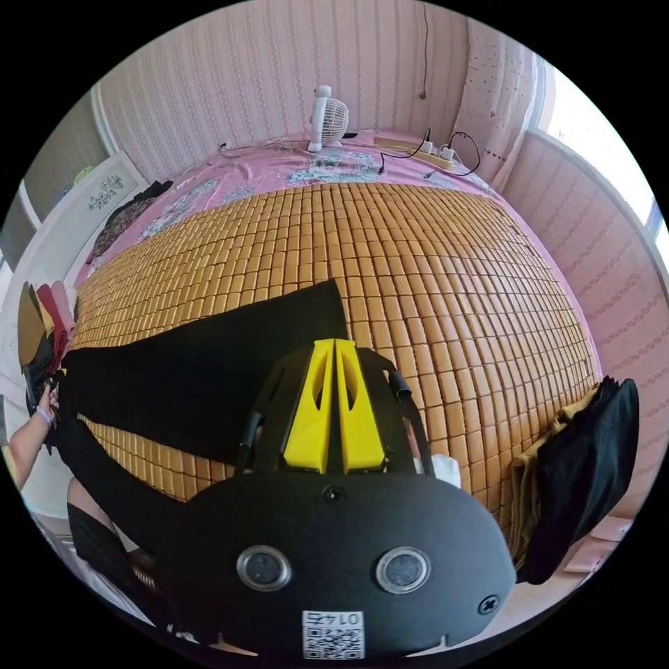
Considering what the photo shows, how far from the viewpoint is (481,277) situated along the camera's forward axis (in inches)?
9.92

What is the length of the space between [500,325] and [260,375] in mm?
319

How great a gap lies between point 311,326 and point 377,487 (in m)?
0.191

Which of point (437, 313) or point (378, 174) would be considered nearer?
point (437, 313)

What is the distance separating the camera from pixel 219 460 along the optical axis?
167mm

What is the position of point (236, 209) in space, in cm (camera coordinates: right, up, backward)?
(-23.3, 30.6, -36.3)

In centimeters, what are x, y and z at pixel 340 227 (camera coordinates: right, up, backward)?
(0.7, 19.2, -30.2)

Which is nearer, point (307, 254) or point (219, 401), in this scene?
point (219, 401)

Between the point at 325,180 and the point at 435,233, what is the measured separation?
31.5 centimetres

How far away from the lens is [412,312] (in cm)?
22.8

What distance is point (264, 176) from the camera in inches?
17.37

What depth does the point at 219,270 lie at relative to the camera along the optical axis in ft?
0.918

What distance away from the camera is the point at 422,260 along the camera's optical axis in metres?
0.264

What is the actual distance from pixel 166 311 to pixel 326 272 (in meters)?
0.280

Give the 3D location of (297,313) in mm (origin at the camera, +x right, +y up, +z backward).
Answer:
(-47, 33, -231)

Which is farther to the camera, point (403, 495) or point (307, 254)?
point (307, 254)

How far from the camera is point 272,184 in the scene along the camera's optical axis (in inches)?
16.16

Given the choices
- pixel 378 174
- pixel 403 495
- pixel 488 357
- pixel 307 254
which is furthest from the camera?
pixel 378 174

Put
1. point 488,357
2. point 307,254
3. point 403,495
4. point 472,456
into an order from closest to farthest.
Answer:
1. point 403,495
2. point 472,456
3. point 488,357
4. point 307,254

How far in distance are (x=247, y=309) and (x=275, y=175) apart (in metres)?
0.492

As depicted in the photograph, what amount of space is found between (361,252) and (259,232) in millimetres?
197

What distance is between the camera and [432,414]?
178 mm

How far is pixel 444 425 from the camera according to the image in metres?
0.173
